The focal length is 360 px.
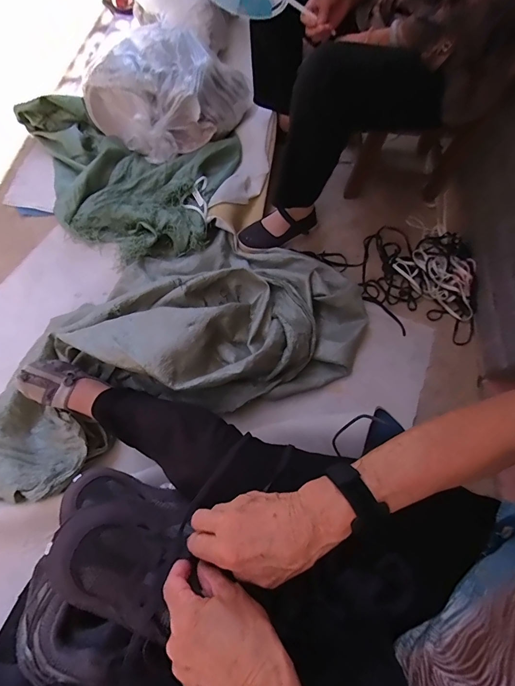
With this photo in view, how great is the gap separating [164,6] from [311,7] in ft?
2.456

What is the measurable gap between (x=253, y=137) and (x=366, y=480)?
111.3cm

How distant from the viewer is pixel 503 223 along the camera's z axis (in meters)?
0.890

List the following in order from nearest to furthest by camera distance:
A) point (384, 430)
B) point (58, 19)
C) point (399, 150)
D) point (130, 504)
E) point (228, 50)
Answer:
point (130, 504) < point (384, 430) < point (399, 150) < point (228, 50) < point (58, 19)

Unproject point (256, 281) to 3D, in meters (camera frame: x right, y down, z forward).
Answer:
(-0.001, -0.140, 0.831)

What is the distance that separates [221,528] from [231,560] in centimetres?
2.8

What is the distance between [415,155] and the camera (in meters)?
1.182

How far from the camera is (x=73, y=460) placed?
677mm

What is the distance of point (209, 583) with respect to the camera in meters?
0.315

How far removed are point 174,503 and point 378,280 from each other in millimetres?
781

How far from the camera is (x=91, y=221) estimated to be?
0.963m

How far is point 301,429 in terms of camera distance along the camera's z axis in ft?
2.413

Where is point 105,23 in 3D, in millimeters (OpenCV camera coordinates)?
(-628, -1321, 1521)

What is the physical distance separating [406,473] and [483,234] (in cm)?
91.0

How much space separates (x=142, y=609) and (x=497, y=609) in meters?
0.299

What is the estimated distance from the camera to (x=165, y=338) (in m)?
0.689

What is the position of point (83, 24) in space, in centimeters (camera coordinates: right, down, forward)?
(-71.5, -130.6, 151.1)

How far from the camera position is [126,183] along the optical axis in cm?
103.8

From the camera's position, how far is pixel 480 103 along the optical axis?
2.613 feet

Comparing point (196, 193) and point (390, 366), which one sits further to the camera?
point (196, 193)

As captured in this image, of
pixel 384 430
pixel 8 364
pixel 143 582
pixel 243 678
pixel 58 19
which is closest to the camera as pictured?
pixel 243 678

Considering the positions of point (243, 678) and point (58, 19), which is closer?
point (243, 678)

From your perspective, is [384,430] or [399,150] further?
[399,150]
